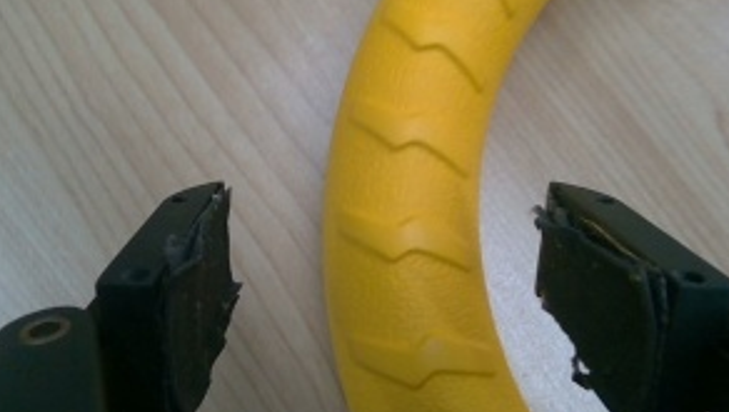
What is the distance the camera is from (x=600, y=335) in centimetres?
8.4

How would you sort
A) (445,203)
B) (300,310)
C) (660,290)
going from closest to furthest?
(660,290) < (445,203) < (300,310)

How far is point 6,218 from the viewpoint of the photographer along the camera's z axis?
0.16 metres

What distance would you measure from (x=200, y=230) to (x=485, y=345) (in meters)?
0.07

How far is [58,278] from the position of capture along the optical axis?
0.16 m

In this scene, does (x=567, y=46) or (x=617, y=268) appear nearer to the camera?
(x=617, y=268)

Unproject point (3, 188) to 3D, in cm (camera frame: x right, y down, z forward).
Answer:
(-11.3, -0.5, 16.3)

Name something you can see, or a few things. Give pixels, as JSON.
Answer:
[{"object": "yellow ring", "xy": [415, 265]}]

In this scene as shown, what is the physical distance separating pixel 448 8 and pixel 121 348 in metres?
0.11

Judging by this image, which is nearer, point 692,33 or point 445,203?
point 445,203

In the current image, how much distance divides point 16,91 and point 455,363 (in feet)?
0.52

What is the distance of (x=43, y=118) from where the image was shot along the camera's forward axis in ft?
0.55

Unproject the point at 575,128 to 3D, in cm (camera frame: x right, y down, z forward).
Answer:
(6.5, -2.4, 17.1)

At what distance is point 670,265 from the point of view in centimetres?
7.3

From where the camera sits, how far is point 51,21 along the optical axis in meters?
0.17

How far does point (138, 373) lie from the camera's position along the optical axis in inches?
2.71

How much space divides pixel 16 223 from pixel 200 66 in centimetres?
7.5

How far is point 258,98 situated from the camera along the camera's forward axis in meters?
0.17
